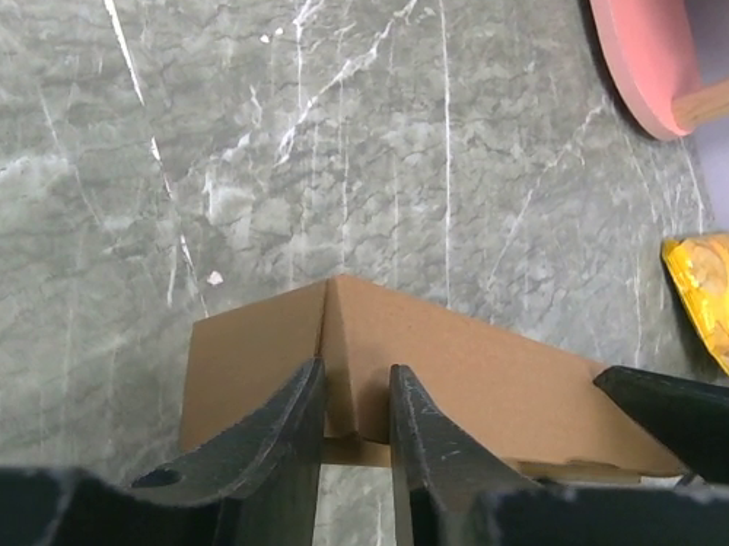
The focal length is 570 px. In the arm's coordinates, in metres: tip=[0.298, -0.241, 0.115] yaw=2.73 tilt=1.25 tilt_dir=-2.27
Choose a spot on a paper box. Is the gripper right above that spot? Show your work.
Paper box: pixel (522, 395)
Where the gripper would land: (357, 375)
Gap right in the image ≈ 0.070 m
Gap up in the image ≈ 0.000 m
Image right, in the arm's axes = (cos(yaw), sin(yaw)) = (cos(2.73), sin(2.73)) = (-0.916, 0.400)
Image up, in the arm's axes = (-sin(yaw), cos(yaw)) = (-0.400, -0.916)
Move = gap right * image right + gap up * image up = 0.070 * (-0.916, 0.400) + 0.000 * (-0.400, -0.916) = (-0.064, 0.028) m
Target = tip + move = (0.298, -0.241) + (-0.064, 0.028) = (0.234, -0.213) m
Distance to move = sqrt((-0.064)^2 + 0.028^2) = 0.070 m
Lined up (within 0.02 m)? 0.070 >= 0.02, so no
